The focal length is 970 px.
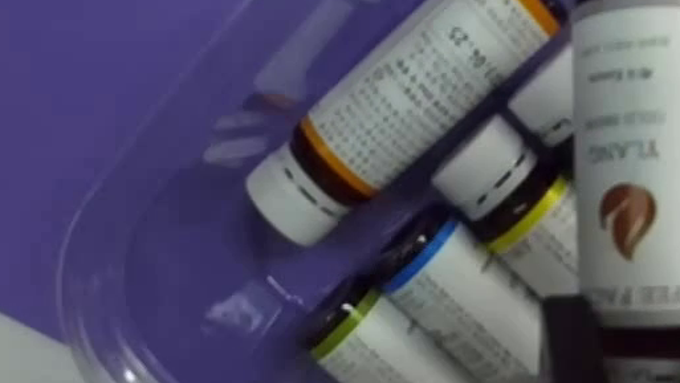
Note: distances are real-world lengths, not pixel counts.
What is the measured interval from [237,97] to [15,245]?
0.221ft

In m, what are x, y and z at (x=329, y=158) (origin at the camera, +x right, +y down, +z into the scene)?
(-0.002, -0.007, 0.210)

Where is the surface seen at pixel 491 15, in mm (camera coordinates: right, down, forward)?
(31, -36, 197)

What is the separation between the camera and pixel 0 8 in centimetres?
23.7

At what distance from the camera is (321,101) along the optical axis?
0.711ft

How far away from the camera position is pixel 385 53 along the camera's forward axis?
8.19 inches

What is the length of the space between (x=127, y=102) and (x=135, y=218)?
0.028 meters

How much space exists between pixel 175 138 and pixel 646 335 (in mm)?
126

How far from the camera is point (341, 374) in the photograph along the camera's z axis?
0.223 metres

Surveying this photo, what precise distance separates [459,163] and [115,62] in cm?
8.5

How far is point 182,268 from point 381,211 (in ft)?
0.172

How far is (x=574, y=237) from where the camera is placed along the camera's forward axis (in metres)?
0.206

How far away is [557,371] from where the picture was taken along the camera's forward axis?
13.7 centimetres

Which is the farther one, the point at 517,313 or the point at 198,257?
the point at 198,257

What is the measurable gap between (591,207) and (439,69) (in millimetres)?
51

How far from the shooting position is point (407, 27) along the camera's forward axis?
207 mm

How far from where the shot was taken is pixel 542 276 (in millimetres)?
210

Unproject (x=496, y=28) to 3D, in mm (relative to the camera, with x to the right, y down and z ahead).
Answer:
(32, -33, 198)

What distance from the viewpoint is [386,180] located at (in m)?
0.216

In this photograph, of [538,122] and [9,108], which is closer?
[538,122]
